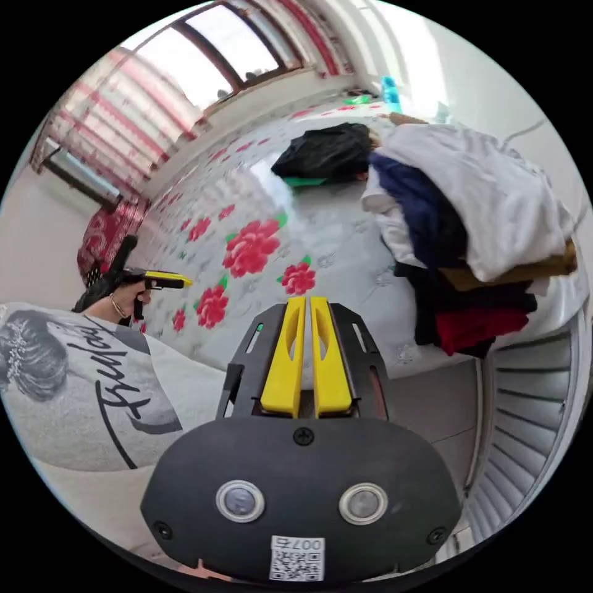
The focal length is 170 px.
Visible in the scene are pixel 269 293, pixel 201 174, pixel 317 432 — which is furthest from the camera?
pixel 201 174

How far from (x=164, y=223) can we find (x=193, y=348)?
1.16 metres

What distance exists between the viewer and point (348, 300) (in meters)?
0.35

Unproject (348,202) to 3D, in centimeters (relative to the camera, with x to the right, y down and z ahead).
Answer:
(14.2, -27.7, 42.5)

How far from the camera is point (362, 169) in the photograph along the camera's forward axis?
1.211ft

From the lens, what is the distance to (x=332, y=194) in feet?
1.49

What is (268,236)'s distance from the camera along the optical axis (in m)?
0.49

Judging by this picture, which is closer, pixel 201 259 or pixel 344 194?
pixel 344 194

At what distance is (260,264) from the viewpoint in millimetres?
471

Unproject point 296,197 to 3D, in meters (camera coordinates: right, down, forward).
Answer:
(-0.004, -0.341, 0.508)

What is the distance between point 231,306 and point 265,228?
0.26 meters

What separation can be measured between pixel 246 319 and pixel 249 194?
0.54 metres

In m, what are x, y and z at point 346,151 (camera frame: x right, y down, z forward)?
(0.137, -0.423, 0.364)

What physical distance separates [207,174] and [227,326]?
125.6 cm

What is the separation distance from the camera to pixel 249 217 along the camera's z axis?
22.35 inches

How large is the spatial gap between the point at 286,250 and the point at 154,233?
1.35 m

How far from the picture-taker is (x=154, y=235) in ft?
3.38

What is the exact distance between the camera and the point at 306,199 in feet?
1.60

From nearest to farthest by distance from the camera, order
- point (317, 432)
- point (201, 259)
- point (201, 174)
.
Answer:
point (317, 432)
point (201, 259)
point (201, 174)

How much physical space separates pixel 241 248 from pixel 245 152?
2.987 ft

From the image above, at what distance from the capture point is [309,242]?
0.43 m

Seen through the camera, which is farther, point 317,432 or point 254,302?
point 254,302

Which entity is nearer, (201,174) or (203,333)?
(203,333)
